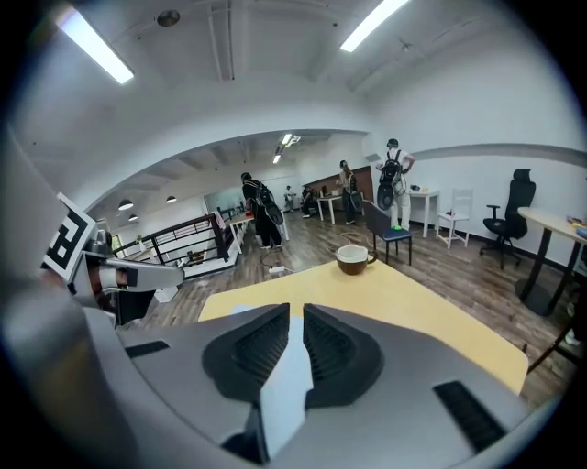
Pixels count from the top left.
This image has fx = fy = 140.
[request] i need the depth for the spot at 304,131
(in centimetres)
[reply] 230.8 cm
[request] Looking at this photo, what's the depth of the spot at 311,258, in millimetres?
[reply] 2163 mm
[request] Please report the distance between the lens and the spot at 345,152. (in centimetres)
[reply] 395.0 cm
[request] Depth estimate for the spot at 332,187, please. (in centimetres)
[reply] 529.0 cm
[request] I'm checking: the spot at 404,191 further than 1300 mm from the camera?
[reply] Yes
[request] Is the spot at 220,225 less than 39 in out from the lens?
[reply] No
